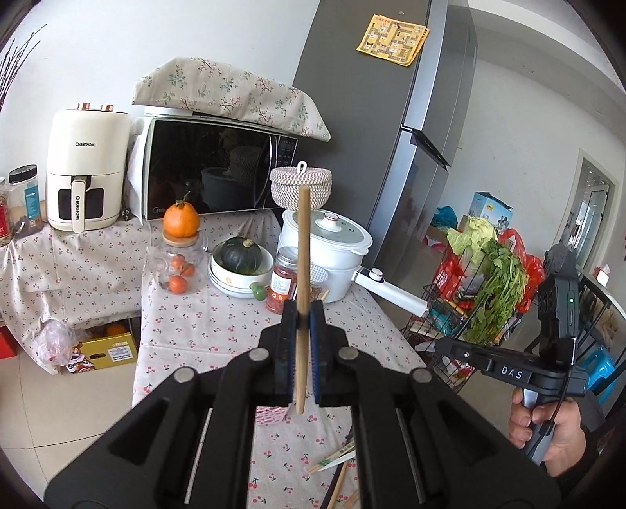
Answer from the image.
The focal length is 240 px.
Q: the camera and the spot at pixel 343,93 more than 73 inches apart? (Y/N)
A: N
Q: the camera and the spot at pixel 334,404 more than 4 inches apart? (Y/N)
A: N
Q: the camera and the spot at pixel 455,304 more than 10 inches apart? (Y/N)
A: Y
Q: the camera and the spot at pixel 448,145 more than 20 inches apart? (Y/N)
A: Y
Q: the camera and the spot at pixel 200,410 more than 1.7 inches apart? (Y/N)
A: Y
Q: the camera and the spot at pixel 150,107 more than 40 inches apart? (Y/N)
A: N
